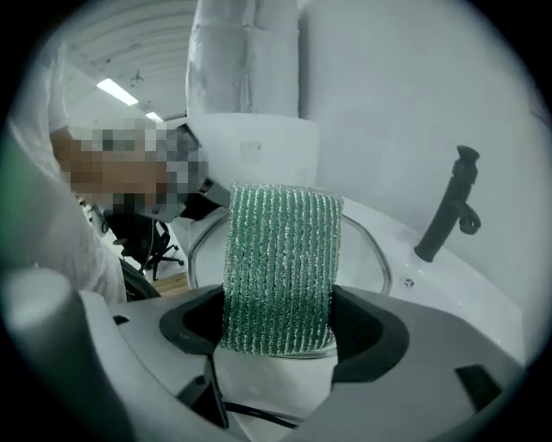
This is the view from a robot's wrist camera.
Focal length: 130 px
Looking at this photo, what's the depth of the spot at pixel (172, 289)? Measure in cm. Round it. Reply in plain English.
Answer:
From where the picture was taken, the spot at pixel (172, 289) is about 105 centimetres away.
I need to know which is nearer the camera, the spot at pixel (212, 186) or the spot at pixel (336, 130). Reply in plain English.
Answer:
Of the spot at pixel (212, 186) and the spot at pixel (336, 130), the lower depth value goes to the spot at pixel (212, 186).
Check if the spot at pixel (310, 284) is closer to camera than the spot at pixel (216, 158). Write 1 for yes and 0 for no.
Answer:
1
